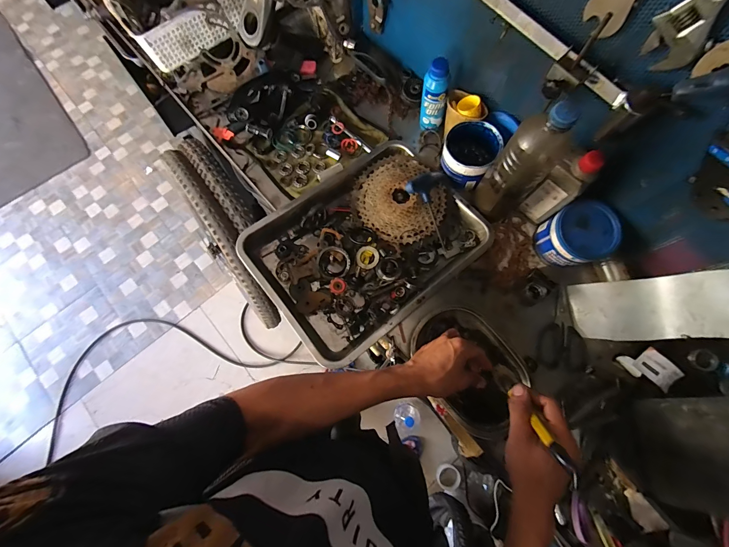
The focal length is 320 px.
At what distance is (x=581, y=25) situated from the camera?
40.9 centimetres

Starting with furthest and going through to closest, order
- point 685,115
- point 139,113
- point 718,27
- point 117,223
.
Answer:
point 139,113, point 117,223, point 685,115, point 718,27

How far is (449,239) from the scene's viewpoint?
613 mm

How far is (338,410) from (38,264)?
1.92 meters

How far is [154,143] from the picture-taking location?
172.9 centimetres

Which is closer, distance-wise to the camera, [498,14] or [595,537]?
[498,14]

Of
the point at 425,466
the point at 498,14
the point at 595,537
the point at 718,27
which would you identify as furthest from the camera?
the point at 425,466

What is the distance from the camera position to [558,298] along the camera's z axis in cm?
60.3

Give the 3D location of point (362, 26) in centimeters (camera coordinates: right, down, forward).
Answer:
(-0.4, -55.9, 72.4)

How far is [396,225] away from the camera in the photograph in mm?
597

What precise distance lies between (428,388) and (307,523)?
22.4 centimetres

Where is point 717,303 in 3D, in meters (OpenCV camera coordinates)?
(0.508, 0.043, 0.462)

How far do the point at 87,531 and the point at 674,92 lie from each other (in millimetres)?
587

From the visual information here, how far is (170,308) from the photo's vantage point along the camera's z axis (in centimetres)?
146.1

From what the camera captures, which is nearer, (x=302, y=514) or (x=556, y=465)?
(x=302, y=514)

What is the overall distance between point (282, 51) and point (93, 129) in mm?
1654

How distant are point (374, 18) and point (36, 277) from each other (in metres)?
1.83

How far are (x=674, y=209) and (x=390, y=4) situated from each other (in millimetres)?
620

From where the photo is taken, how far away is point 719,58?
0.33m

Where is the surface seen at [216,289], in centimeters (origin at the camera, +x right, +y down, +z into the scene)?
(-68.0, 7.2, 147.5)

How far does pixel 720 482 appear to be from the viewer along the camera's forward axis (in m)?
0.37

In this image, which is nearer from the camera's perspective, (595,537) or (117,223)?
(595,537)

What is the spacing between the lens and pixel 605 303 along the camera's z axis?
1.860 feet
